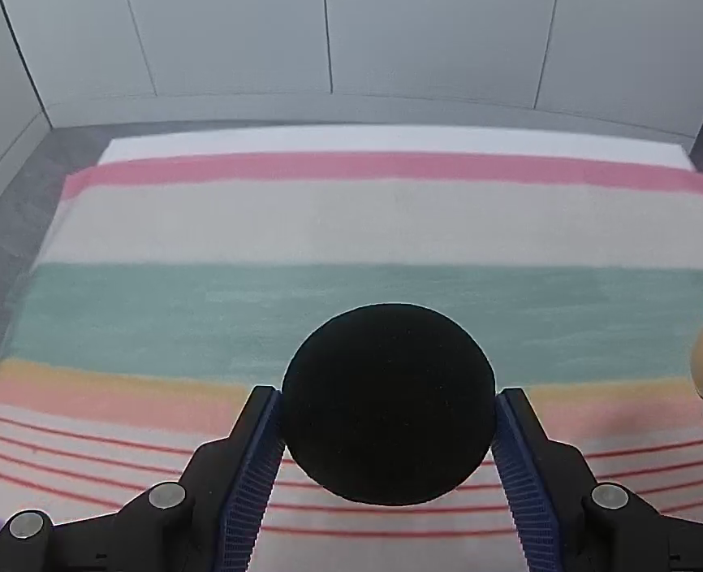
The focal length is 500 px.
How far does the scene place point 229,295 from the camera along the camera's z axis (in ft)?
1.015

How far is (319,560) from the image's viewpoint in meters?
0.214

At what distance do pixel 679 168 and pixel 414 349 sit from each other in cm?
38.9

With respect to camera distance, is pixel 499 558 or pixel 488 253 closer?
pixel 499 558

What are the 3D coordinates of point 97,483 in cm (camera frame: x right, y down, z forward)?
(-14.3, 11.0, 23.8)

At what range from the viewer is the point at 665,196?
0.346 meters

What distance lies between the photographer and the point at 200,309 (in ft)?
0.998

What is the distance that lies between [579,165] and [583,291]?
0.431 ft

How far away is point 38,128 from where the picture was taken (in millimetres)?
1228

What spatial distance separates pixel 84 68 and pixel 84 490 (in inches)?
49.36

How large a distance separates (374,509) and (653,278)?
9.41 inches

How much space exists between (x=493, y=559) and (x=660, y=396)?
13.9 centimetres

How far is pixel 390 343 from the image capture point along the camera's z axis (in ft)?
0.395

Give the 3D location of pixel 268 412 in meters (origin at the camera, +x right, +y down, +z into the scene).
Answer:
(-0.019, 0.028, 0.109)

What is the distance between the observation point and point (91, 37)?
1031 mm

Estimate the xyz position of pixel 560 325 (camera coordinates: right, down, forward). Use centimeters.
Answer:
(12.6, 2.5, 28.4)

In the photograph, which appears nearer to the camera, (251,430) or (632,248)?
(251,430)

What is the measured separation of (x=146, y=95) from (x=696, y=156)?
1.479 m

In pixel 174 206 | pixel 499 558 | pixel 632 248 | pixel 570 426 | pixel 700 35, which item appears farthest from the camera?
pixel 700 35

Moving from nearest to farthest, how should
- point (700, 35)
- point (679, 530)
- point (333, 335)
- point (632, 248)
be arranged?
point (679, 530), point (333, 335), point (632, 248), point (700, 35)

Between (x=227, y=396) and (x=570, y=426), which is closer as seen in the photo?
(x=570, y=426)

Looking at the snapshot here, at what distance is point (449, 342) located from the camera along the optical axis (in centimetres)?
12.0

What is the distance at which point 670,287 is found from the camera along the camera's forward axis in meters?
0.294
